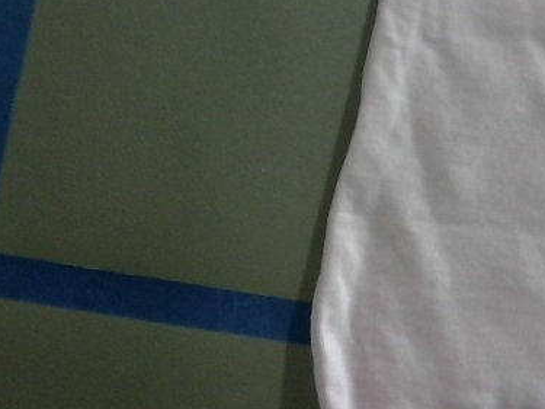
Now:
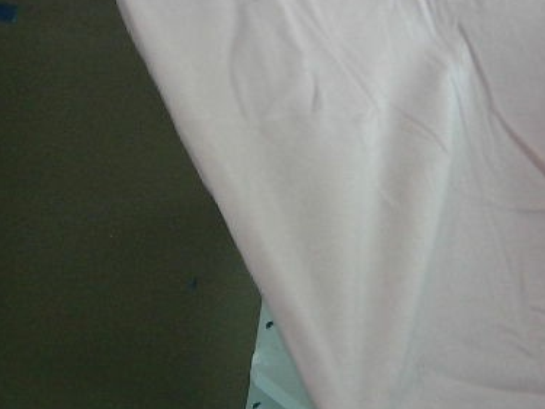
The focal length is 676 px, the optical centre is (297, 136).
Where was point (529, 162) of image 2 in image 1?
out of view
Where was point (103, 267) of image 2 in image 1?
out of view
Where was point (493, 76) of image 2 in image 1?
out of view
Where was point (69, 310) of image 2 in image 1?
out of view
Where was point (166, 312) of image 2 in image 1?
out of view
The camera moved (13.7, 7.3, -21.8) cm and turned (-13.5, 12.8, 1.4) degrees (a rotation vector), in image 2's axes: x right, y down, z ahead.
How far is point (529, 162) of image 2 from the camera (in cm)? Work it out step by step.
Match in image 1: out of view, so can't triangulate
Estimated depth ≈ 42.8 cm
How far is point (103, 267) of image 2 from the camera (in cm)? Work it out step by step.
Match in image 1: out of view, so can't triangulate
Estimated depth ≈ 42.4 cm
